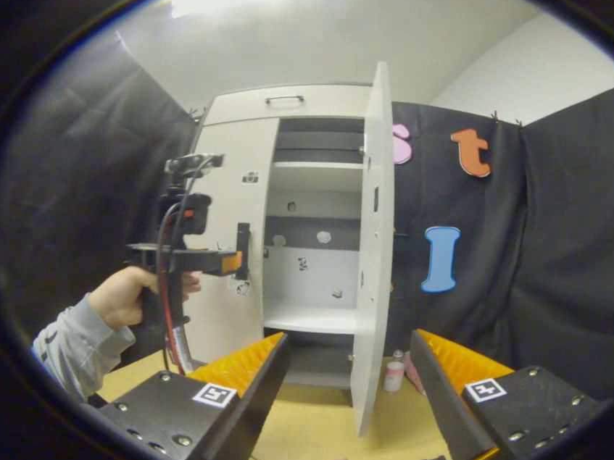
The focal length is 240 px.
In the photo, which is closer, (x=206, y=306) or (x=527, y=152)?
(x=206, y=306)

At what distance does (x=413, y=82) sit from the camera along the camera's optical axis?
1.597 metres

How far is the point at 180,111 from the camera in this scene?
907mm

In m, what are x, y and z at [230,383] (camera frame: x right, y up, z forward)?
(-0.040, -0.079, 0.082)

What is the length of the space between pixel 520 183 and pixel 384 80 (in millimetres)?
919

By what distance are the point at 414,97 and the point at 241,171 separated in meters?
2.253

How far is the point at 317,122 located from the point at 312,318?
2.029 feet

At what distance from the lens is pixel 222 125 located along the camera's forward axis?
20.90 inches

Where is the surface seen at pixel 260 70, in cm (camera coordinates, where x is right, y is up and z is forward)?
(-48.4, 156.1, 154.9)

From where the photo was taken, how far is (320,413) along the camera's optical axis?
19.24 inches

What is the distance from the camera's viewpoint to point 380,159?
0.303m

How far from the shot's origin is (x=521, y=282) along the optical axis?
673mm

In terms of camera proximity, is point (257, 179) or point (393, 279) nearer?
point (257, 179)

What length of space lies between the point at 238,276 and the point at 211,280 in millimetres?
76

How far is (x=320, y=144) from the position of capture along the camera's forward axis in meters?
0.744

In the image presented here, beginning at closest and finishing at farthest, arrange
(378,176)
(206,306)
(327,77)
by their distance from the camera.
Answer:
(378,176) → (206,306) → (327,77)

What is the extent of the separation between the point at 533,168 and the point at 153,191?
177.9 centimetres

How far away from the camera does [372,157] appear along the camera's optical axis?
15.13 inches

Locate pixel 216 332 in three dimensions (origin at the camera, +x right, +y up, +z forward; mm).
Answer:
(-234, -276, 492)

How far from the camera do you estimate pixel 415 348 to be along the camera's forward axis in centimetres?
12.0

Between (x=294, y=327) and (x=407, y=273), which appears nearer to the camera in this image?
(x=294, y=327)

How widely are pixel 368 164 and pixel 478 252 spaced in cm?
73.0

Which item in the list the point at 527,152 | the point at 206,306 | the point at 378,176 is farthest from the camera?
the point at 527,152
